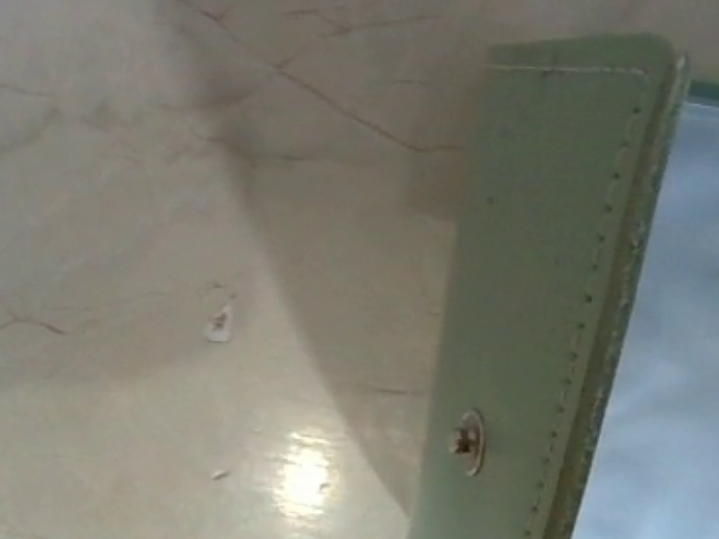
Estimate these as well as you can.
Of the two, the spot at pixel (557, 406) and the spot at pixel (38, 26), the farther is the spot at pixel (38, 26).
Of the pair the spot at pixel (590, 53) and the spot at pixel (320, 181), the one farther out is the spot at pixel (320, 181).
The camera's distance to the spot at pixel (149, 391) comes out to 17.1 centimeters.
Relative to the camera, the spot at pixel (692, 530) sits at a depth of 14.7 centimeters.
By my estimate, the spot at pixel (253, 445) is 16.9 centimeters from the camera.
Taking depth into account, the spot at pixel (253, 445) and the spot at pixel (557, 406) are 9.9 centimeters apart.
